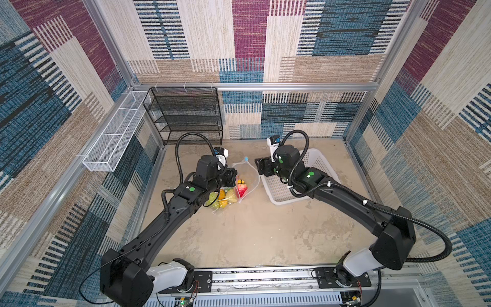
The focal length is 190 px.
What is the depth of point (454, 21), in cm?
61.0
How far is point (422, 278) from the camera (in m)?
0.754
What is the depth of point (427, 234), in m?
0.723
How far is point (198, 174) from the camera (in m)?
0.584
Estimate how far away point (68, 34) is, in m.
0.620
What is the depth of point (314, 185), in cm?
54.2
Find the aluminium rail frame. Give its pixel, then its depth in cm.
(401, 285), 73.9 cm
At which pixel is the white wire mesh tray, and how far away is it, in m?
(105, 154), 0.718 m
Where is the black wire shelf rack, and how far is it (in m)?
(171, 110), 1.084 m
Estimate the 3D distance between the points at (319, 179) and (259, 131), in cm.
71.2
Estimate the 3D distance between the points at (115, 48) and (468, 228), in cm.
140.5
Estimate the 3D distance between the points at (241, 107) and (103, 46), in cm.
64.5
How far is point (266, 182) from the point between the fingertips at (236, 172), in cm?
19.9
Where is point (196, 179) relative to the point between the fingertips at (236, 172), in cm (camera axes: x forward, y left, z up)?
-19.9, 11.0, -1.0
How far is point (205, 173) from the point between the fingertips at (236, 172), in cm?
23.0
